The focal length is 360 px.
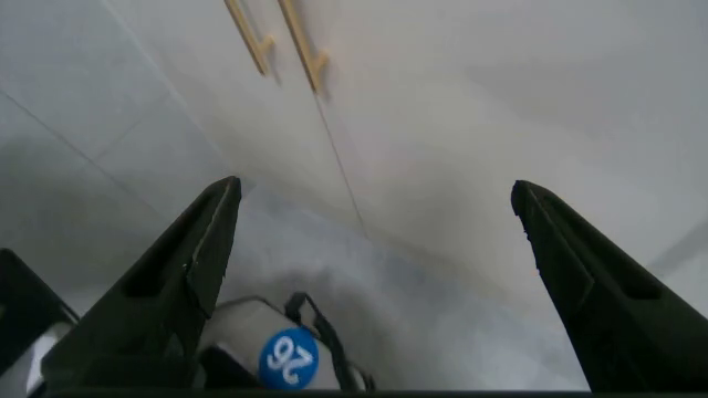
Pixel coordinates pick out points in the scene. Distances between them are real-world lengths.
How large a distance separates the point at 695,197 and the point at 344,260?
0.697 meters

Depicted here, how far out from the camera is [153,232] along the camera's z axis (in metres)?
0.836

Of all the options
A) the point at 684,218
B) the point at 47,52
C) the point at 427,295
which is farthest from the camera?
the point at 427,295

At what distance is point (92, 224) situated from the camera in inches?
28.39

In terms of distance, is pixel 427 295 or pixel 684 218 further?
pixel 427 295

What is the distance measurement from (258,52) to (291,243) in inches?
22.98

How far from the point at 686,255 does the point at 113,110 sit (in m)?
0.829

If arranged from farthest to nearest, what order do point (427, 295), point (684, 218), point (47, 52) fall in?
1. point (427, 295)
2. point (47, 52)
3. point (684, 218)

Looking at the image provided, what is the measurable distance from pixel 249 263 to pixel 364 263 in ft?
0.975

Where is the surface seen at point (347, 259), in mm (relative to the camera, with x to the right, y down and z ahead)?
(-12, 146, 869)

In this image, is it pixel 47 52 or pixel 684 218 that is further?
pixel 47 52

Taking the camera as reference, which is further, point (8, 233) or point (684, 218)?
point (8, 233)

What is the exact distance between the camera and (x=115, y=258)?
793 mm

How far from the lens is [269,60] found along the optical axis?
0.444m

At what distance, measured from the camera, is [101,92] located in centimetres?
63.1

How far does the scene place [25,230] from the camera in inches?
25.18

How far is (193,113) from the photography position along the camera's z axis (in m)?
0.776

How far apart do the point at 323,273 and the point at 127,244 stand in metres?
0.447

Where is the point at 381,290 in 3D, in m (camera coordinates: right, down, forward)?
(0.064, 0.206, 0.809)

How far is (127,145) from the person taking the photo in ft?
2.316

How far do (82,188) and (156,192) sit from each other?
0.144 m

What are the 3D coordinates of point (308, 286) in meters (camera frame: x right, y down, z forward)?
(-0.107, 0.211, 0.860)

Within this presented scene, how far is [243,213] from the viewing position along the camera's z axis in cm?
99.9
